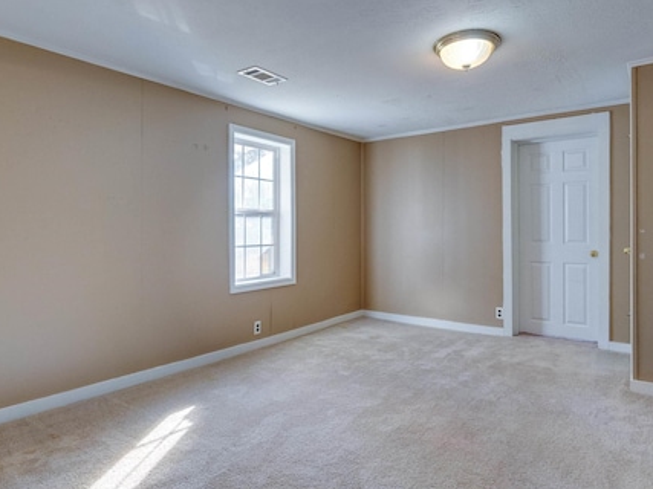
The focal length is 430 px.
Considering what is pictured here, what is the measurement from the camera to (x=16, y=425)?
9.28ft

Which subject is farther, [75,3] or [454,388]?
[454,388]

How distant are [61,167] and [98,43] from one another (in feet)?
2.83

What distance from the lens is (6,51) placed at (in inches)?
111

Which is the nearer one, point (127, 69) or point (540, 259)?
point (127, 69)

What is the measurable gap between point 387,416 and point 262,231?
2538 mm

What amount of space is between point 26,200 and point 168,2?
161cm

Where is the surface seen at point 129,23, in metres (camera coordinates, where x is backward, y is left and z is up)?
(-2.59, 1.15, 1.30)

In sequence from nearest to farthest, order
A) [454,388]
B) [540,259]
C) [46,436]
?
[46,436] → [454,388] → [540,259]

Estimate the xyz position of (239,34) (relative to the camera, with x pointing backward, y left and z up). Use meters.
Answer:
(-2.67, 0.53, 1.30)

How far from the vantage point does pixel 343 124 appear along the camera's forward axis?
499 cm

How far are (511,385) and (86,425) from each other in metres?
2.89

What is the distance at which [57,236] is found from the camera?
3.09 metres

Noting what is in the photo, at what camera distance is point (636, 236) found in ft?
9.83

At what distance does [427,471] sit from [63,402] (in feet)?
8.05

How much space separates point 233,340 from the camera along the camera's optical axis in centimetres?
427

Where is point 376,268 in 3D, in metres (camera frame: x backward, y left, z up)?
(-5.78, -0.69, -0.31)

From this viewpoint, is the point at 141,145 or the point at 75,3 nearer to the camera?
the point at 75,3

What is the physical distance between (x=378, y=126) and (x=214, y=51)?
251 centimetres

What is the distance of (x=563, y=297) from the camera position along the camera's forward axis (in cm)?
452

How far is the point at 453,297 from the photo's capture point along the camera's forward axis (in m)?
5.09

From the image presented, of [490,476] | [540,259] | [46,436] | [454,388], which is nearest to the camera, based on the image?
[490,476]

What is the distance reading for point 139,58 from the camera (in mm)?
3148
